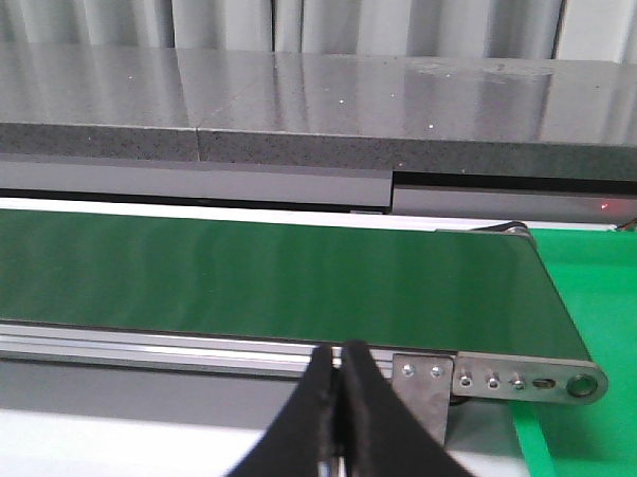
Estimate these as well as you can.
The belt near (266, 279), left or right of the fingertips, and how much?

Left: 52 millimeters

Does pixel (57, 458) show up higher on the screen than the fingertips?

No

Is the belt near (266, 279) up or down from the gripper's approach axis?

Down

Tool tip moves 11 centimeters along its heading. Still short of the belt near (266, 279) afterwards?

Yes

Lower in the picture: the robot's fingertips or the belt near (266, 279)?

The robot's fingertips

